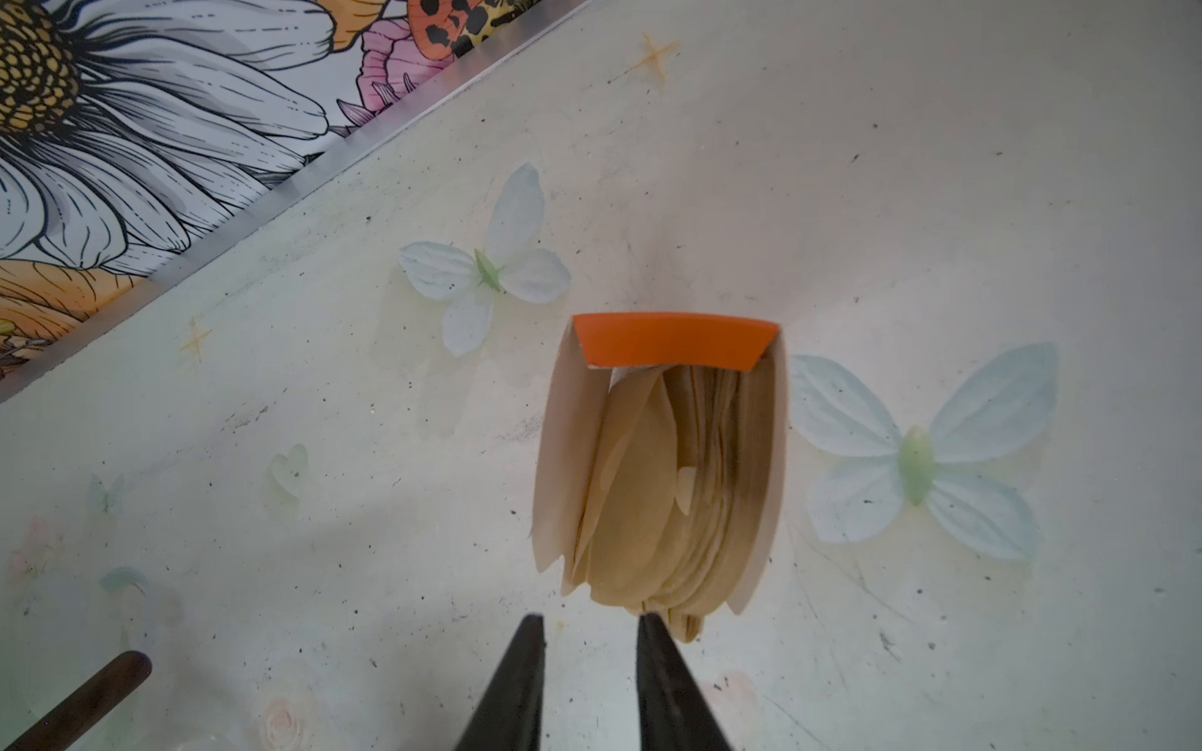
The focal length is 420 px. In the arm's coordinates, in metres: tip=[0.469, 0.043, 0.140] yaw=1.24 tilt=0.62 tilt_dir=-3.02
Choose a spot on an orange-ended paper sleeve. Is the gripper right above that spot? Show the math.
Orange-ended paper sleeve: at (673, 342)
Where the gripper would land: (638, 558)
Error right in the picture ≈ 0.019 m
Error up in the picture ≈ 0.066 m
Picture right, in the arm's axes = (cos(yaw), sin(yaw)) = (cos(1.24), sin(1.24)) = (0.325, 0.946)
Picture up, in the arm's axes = (-sin(yaw), cos(yaw)) = (-0.946, 0.325)
Move = error right × picture right + error up × picture up = 0.019 × (0.325, 0.946) + 0.066 × (-0.946, 0.325) = (-0.056, 0.039) m
Target = tip + move = (0.469, 0.043) + (-0.056, 0.039) = (0.413, 0.082) m
Distance to move = √((-0.056)² + 0.039²) = 0.068 m
Lined up (within 0.02 m)? 0.068 ≥ 0.02, so no
